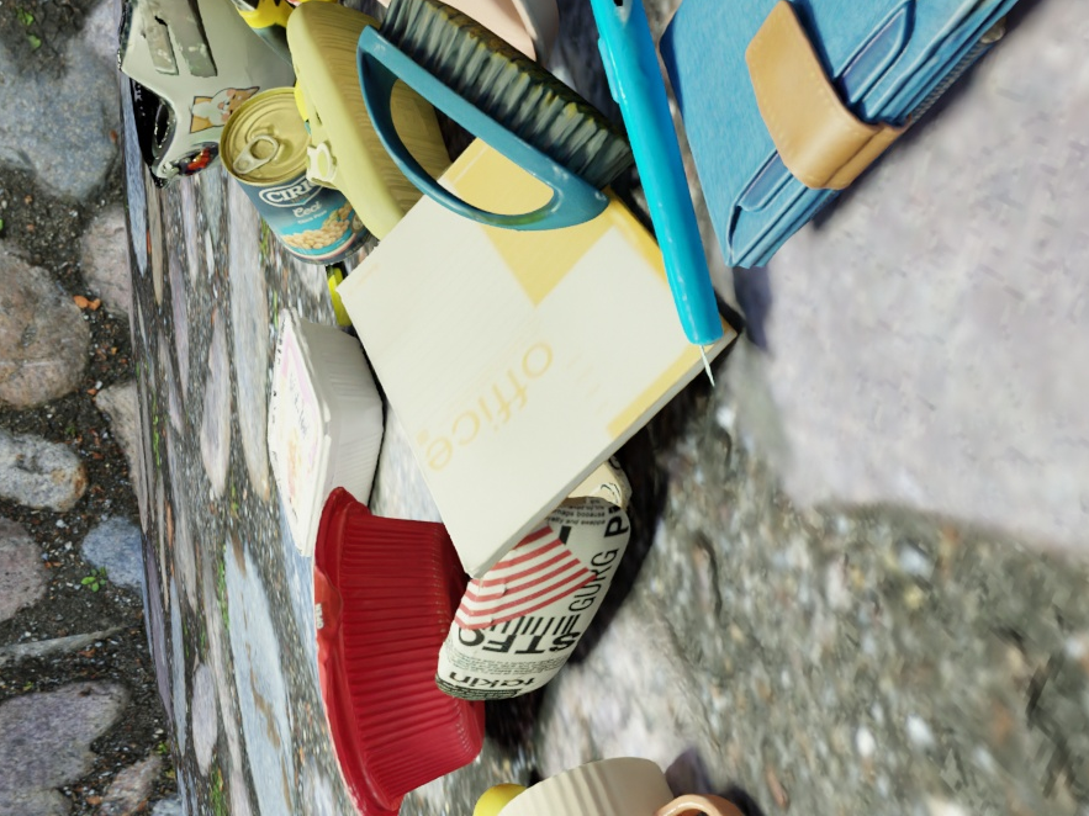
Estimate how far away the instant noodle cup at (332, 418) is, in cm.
89.9
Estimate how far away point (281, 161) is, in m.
0.738
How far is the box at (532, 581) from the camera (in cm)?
54.0
